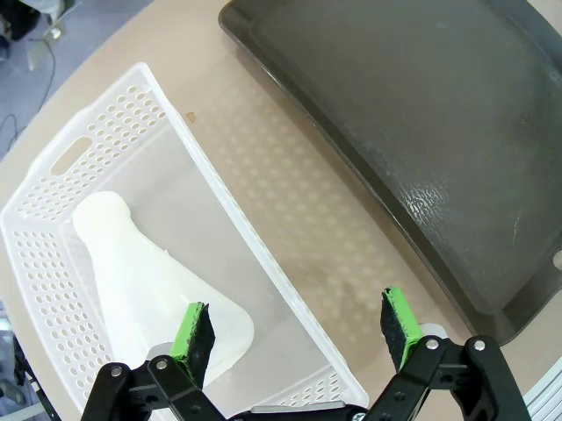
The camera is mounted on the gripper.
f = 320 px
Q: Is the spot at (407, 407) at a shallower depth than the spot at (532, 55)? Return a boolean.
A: true
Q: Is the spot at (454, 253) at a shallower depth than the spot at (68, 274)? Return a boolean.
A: true
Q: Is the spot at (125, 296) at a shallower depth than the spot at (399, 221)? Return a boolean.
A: true
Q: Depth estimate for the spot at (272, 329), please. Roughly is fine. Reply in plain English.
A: The depth of the spot at (272, 329) is 25 cm.
